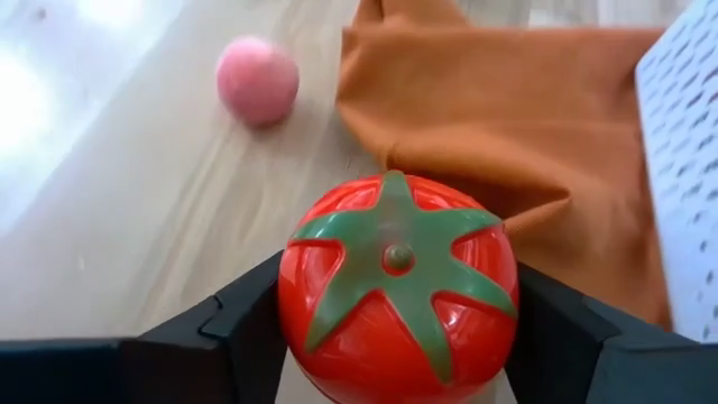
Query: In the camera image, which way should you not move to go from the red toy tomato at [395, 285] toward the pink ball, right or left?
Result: right
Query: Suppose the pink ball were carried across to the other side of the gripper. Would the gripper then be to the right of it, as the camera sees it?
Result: no
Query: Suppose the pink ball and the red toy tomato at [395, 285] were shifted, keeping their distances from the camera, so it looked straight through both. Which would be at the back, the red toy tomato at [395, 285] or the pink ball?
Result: the pink ball
